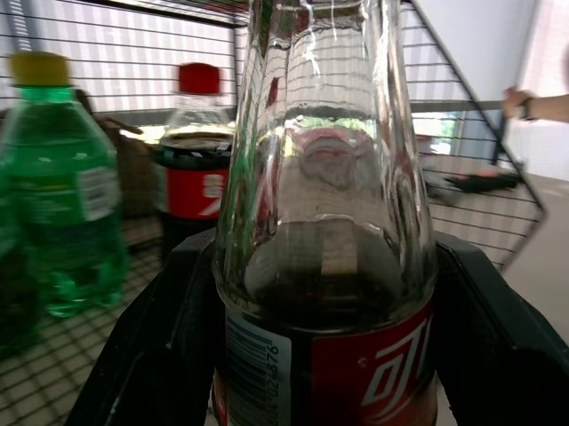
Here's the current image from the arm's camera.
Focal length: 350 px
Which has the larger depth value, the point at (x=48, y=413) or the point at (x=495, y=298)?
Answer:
It would be the point at (x=48, y=413).
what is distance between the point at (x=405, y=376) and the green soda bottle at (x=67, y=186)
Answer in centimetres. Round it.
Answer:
~20 centimetres
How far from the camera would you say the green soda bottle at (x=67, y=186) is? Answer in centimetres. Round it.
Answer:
20 centimetres or so.
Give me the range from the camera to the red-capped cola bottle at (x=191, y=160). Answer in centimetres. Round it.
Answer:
Looks like 21 centimetres.
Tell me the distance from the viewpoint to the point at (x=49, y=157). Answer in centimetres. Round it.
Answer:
19 centimetres, roughly.
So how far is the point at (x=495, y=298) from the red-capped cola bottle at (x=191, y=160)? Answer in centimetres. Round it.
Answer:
That's roughly 18 centimetres.
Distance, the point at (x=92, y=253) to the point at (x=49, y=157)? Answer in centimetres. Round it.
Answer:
Somewhere around 6 centimetres.
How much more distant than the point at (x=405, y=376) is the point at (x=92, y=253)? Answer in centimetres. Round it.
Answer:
It's 16 centimetres farther away.
